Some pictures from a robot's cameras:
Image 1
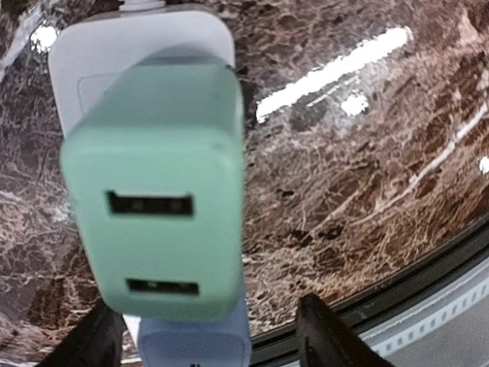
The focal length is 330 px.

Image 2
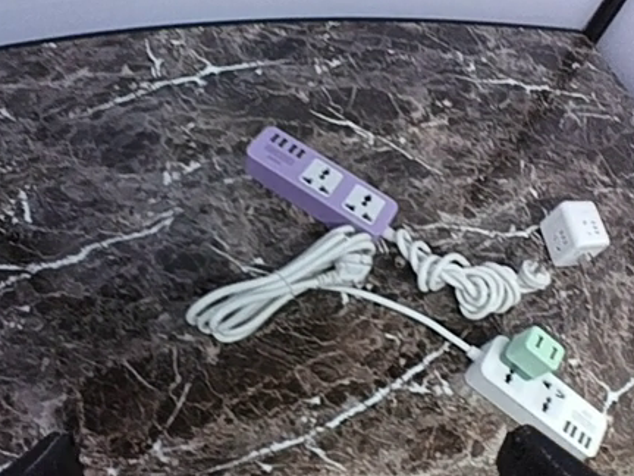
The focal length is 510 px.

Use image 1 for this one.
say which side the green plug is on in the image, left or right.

Left

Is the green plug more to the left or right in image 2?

Right

